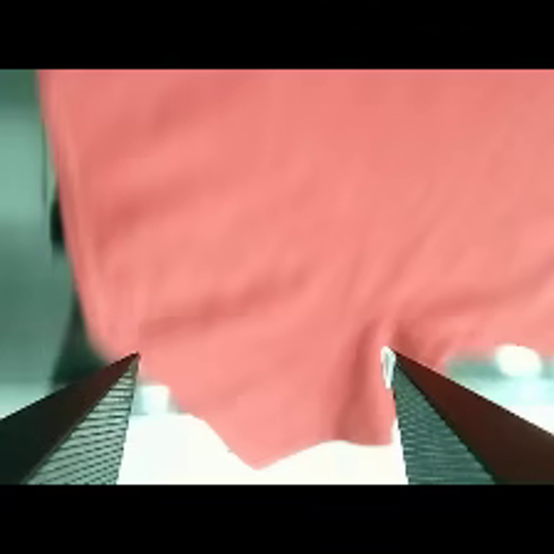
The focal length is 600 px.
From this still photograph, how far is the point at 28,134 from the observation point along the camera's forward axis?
274mm

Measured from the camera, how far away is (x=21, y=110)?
0.27 m

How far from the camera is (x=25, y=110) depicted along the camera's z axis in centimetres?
26.8
